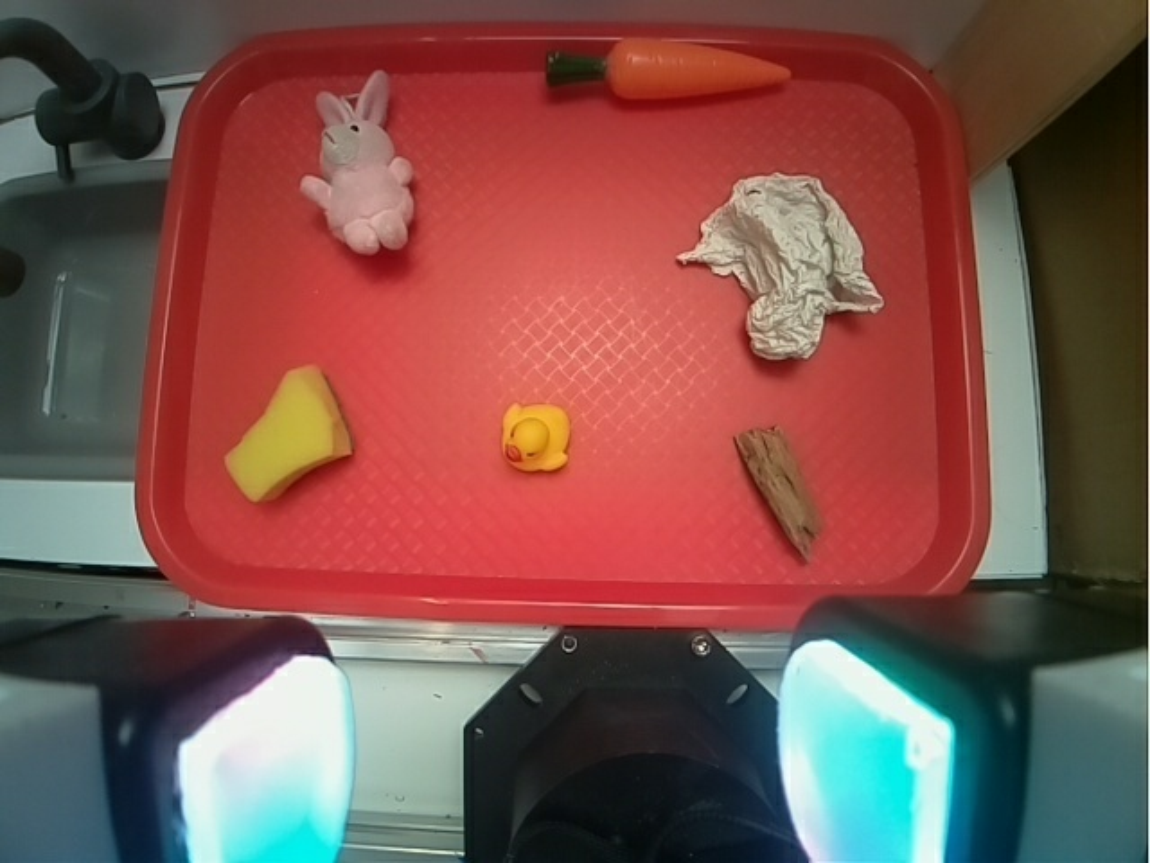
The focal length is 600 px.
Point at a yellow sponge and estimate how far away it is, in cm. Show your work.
Location: (290, 434)
Edges: (226, 466), (337, 402)
Apparent size = sqrt((337 - 226)^2 + (466 - 402)^2) = 128 px
Physical size ≈ 5.8 cm
Depth = focal length * physical size / apparent size = 600 * 5.8 / 128 = 27.2 cm
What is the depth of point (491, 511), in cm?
29.0
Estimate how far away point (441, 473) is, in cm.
29.3
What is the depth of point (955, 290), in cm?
28.2
